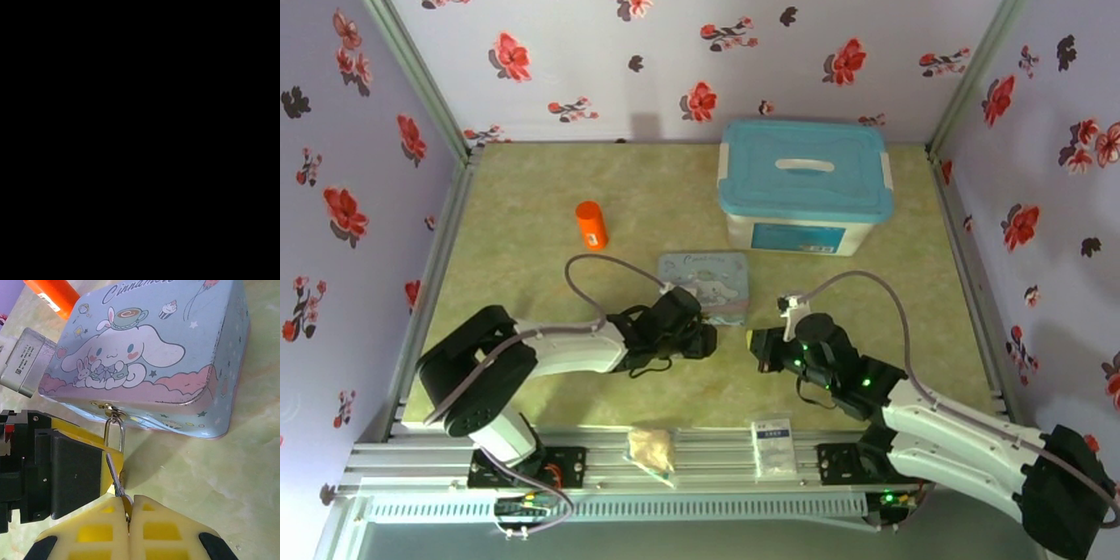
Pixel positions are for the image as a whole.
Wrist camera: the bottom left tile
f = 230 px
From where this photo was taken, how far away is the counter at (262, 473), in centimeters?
Roughly 16.9 cm.
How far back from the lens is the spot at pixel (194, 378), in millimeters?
I'd estimate 138 mm.
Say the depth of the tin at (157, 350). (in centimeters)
It's about 16.3 cm away.
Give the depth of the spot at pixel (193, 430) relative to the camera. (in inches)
I'd say 7.3 in.
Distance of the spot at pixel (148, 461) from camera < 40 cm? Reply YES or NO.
YES
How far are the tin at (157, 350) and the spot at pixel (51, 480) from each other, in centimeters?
It's about 11.7 cm.
